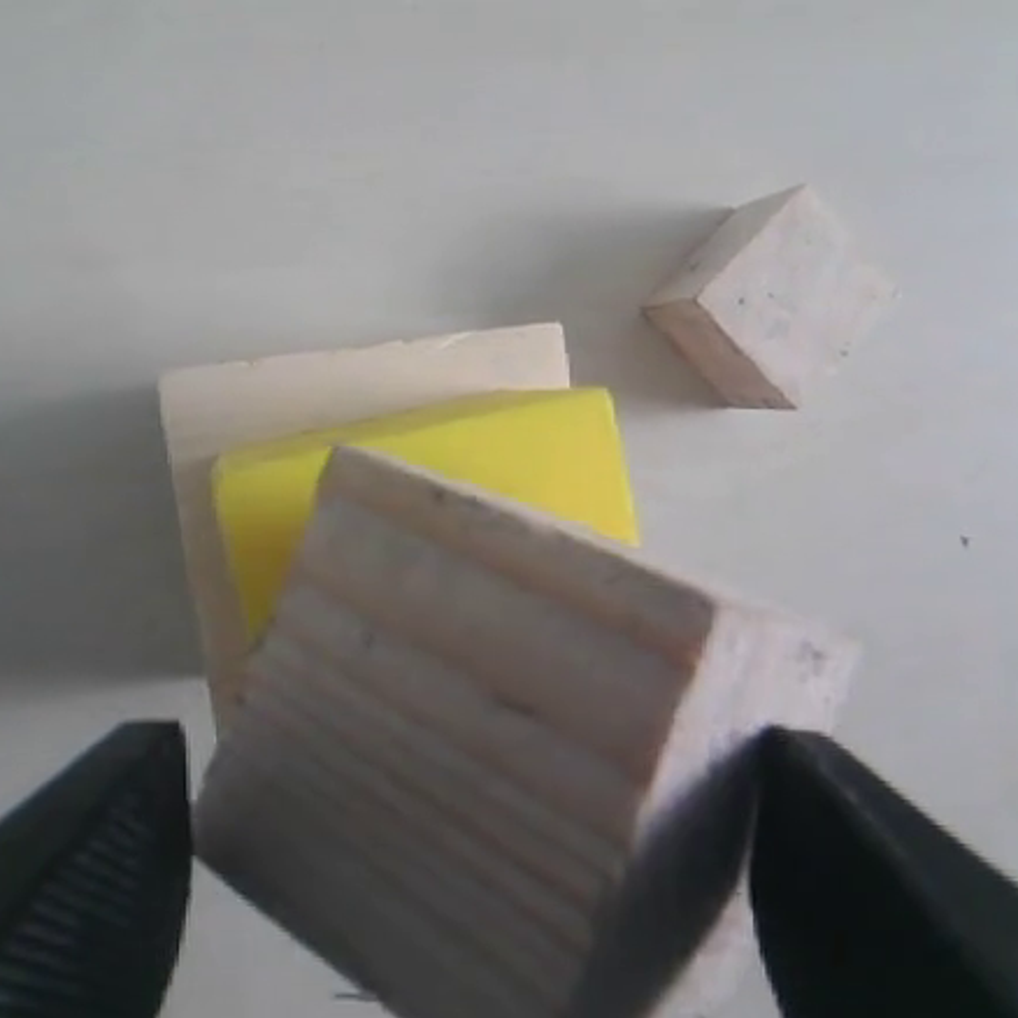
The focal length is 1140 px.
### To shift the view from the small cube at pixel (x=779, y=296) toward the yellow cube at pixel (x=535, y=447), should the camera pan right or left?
left

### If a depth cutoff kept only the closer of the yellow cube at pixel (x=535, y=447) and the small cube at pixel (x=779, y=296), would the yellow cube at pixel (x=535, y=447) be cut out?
no

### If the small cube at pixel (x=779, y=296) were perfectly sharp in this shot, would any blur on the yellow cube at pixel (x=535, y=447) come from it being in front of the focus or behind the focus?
in front of the focus

